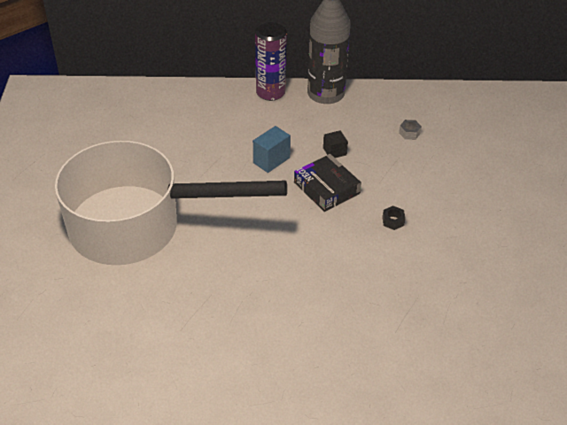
Any idea how far the block at <271, 149> is from the can at <270, 60>, in meters? ~0.18 metres
How far off is the box at <327, 182> from whoever took this picture, in meters? ~1.33 metres
The block at <271, 149> nearer to the lens than pixel <479, 389>? Return a boolean. false
Depth of the nut at <410, 129> from the viewer, in meters? ~1.46 metres
Say which is more distant from the camera: pixel <296, 398> or the can at <270, 60>. the can at <270, 60>
How far away from the viewer does pixel <470, 309> sit, in meters? ~1.19 metres
How far is the box at <327, 182> from the nut at <410, 129>, in meters? ~0.22 metres
